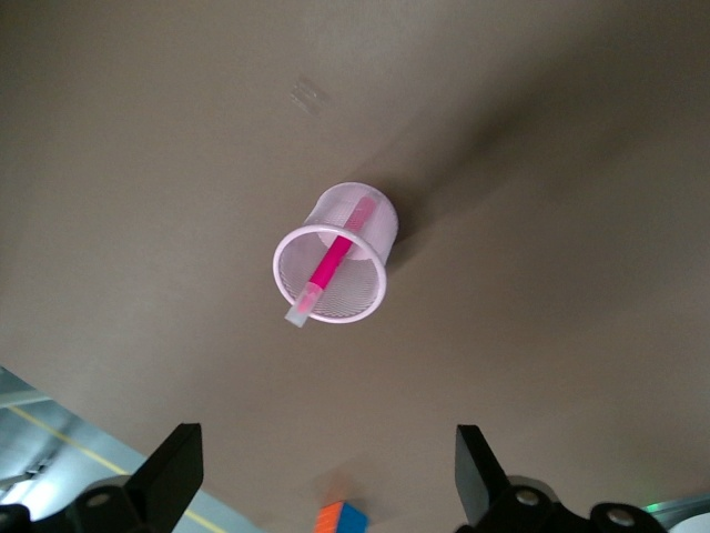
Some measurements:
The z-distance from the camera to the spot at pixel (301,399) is 0.574 m.
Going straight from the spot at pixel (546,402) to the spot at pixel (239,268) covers 0.377 m.
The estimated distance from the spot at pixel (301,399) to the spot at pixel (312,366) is 0.068 m.
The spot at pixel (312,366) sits 0.534 m from the camera.
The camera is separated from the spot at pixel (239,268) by 0.470 m.
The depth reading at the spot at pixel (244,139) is 0.386 m.
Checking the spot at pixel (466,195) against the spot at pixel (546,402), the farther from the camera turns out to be the spot at pixel (546,402).
